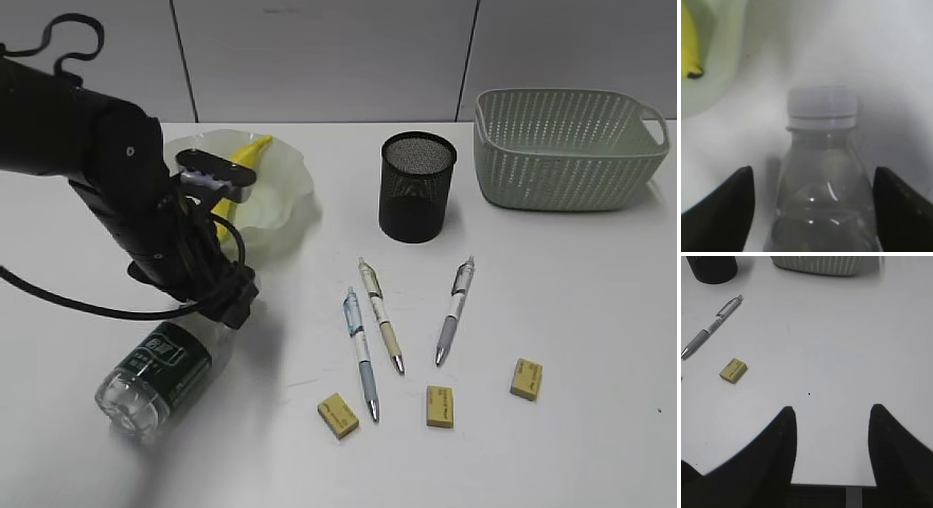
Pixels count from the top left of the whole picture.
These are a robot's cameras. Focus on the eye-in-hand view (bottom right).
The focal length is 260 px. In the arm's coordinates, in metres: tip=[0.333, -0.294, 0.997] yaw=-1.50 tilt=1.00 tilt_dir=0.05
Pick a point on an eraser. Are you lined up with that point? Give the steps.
Eraser: pixel (733, 371)
Where the gripper would land if lowered vertically: (826, 493)
Error right in the picture ≈ -0.126 m
Error up in the picture ≈ 0.150 m
Picture right, in the arm's axes = (cos(yaw), sin(yaw)) = (cos(-1.50), sin(-1.50)) = (0.071, -0.997)
Picture up, in the arm's axes = (-sin(yaw), cos(yaw)) = (0.997, 0.071)
Move = error right × picture right + error up × picture up = -0.126 × (0.071, -0.997) + 0.150 × (0.997, 0.071) = (0.141, 0.136) m
New position = tip + move = (0.333, -0.294) + (0.141, 0.136) = (0.474, -0.158) m
Distance to move = √(0.141² + 0.136²) = 0.196 m
Lined up (within 0.02 m)? 0.196 ≥ 0.02, so no
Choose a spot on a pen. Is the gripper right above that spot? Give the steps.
Pen: pixel (712, 327)
Where the gripper would land if lowered vertically: (826, 493)
Error right in the picture ≈ -0.171 m
Error up in the picture ≈ 0.228 m
Picture right, in the arm's axes = (cos(yaw), sin(yaw)) = (cos(-1.50), sin(-1.50)) = (0.071, -0.997)
Picture up, in the arm's axes = (-sin(yaw), cos(yaw)) = (0.997, 0.071)
Move = error right × picture right + error up × picture up = -0.171 × (0.071, -0.997) + 0.228 × (0.997, 0.071) = (0.215, 0.187) m
New position = tip + move = (0.333, -0.294) + (0.215, 0.187) = (0.548, -0.107) m
Distance to move = √(0.215² + 0.187²) = 0.285 m
Lined up (within 0.02 m)? 0.285 ≥ 0.02, so no
